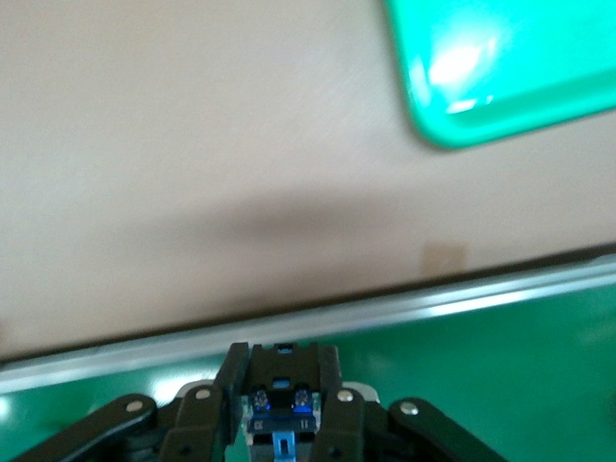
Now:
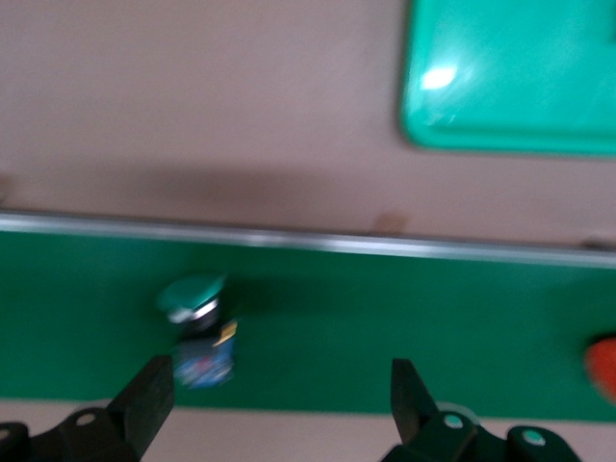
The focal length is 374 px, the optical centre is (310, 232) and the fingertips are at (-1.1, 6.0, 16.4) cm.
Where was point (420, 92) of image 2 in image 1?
[427, 84]
